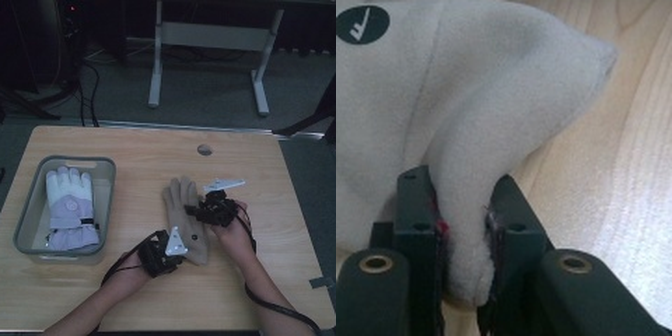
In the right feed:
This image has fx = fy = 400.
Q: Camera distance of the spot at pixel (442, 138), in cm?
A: That's 10.7 centimetres.
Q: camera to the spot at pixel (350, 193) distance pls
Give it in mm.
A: Around 104 millimetres.
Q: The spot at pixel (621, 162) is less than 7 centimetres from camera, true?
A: No.
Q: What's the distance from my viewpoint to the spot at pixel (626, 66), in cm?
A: It's roughly 15.4 centimetres from the lens.
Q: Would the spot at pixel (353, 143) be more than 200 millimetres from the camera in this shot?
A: No.
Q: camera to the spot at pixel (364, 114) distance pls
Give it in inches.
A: I'd say 4.5 inches.
